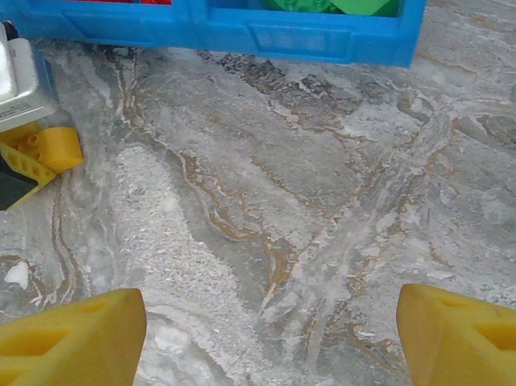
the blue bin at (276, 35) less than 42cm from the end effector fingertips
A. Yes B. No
A
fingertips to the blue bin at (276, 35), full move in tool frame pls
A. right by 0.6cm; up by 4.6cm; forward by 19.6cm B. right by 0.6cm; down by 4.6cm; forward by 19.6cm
A
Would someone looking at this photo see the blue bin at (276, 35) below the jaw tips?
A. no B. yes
A
